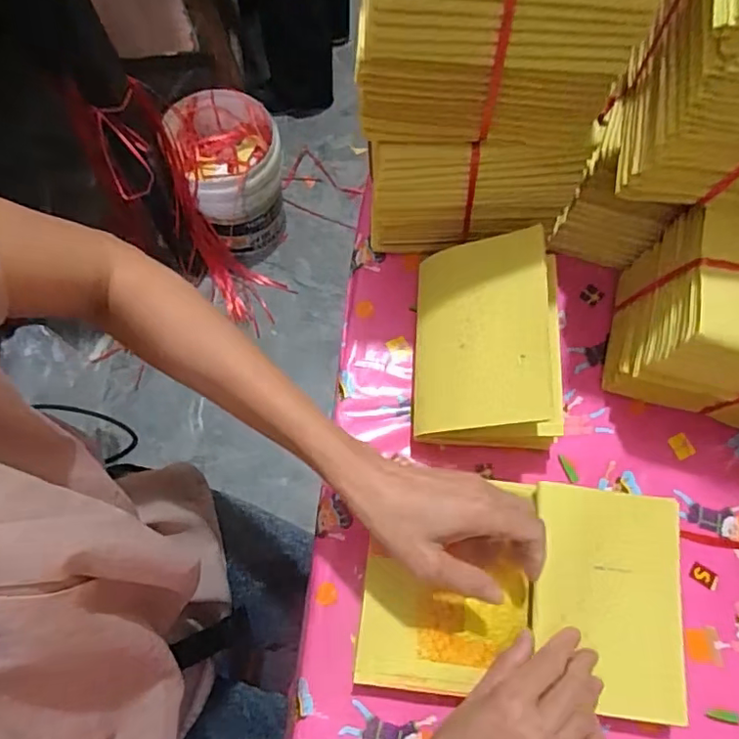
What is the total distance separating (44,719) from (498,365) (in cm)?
34.7

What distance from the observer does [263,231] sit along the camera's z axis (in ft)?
4.395

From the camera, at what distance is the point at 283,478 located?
4.015 ft

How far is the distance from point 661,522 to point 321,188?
4.151 ft

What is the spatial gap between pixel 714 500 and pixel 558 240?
265 mm

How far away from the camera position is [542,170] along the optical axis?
17.04 inches

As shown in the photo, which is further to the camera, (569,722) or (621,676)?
(621,676)

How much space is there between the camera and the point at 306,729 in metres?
0.384

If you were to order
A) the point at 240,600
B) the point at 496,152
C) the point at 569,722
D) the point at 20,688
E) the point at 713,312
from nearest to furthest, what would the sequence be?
the point at 20,688 < the point at 569,722 < the point at 713,312 < the point at 496,152 < the point at 240,600

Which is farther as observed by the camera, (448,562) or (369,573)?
(369,573)

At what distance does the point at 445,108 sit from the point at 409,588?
0.336m

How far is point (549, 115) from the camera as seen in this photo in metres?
0.380

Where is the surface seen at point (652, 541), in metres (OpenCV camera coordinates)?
(0.214, 0.131, 0.405)

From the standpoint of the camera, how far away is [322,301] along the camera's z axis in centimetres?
137.5

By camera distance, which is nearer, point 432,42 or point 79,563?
point 79,563

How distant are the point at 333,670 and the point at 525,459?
0.743 feet

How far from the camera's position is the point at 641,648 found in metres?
0.386

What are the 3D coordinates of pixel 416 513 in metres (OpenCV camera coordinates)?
(0.031, 0.091, 0.339)

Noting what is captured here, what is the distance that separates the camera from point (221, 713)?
55.5 cm

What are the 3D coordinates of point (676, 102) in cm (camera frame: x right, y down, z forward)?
(18.4, -15.7, 34.1)

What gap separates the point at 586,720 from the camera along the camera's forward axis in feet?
1.110

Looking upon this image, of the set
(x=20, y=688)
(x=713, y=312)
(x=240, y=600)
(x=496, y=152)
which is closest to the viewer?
(x=20, y=688)

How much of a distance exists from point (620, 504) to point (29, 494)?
1.274 ft
